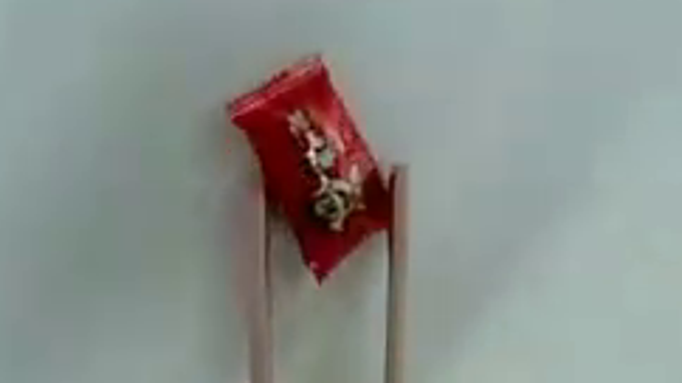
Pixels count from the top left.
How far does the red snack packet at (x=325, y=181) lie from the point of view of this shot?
12.4 centimeters
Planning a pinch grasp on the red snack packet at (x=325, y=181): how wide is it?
2.3 centimeters
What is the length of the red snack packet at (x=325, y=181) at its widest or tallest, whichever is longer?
4.0 centimeters
